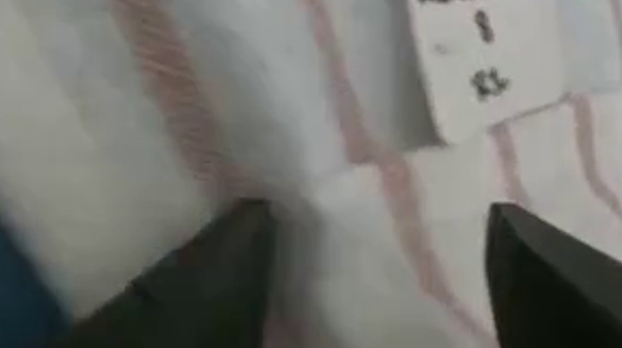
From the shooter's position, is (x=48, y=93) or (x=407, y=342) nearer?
(x=48, y=93)

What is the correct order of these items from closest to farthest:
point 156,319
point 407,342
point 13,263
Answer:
point 156,319
point 13,263
point 407,342

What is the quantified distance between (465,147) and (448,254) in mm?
22

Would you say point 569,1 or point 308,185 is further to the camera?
point 569,1

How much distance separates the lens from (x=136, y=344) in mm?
64

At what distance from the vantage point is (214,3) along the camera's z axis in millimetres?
102

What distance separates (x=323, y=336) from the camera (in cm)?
12.3

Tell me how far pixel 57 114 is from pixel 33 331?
0.097 feet

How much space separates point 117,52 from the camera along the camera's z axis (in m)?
0.096

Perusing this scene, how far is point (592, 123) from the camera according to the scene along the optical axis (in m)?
0.173

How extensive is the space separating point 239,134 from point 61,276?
0.107ft

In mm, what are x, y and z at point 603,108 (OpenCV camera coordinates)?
(74, -17, 176)

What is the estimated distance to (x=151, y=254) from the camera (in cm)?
10.5

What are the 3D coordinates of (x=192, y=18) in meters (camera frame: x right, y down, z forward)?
(-0.017, -0.023, 0.100)

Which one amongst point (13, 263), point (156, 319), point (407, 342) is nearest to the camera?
point (156, 319)

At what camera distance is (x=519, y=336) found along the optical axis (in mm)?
94

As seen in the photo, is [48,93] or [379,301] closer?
[48,93]

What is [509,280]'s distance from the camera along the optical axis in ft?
0.315

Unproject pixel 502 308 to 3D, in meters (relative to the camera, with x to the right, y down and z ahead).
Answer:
(0.027, 0.019, 0.099)

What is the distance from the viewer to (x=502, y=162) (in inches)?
5.93

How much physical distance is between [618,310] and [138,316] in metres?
0.048

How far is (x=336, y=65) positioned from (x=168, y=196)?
3.7 centimetres

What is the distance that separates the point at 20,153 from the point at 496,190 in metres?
0.097
